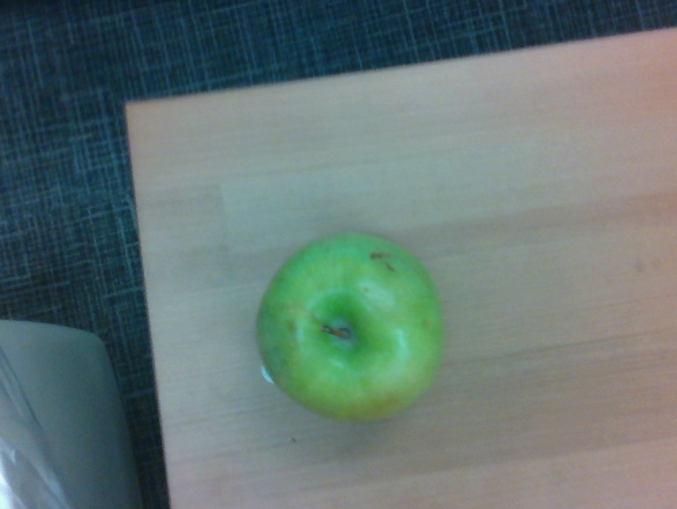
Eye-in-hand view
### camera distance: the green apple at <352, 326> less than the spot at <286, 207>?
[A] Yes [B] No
A

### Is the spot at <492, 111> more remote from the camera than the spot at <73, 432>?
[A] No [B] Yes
A

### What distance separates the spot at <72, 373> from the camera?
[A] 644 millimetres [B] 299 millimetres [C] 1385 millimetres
A

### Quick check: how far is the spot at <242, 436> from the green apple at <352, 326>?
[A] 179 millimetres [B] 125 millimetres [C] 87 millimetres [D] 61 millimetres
C

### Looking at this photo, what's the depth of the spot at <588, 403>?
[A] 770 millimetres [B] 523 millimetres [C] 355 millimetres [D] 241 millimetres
C

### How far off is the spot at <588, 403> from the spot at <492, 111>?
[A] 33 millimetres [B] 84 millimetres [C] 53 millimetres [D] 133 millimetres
D

